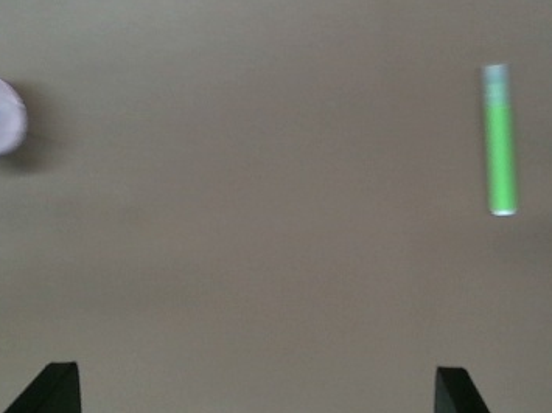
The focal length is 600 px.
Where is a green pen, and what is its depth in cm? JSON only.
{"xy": [503, 182], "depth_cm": 52.9}
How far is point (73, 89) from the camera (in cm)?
58.1
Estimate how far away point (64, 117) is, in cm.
58.9
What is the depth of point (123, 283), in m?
0.622
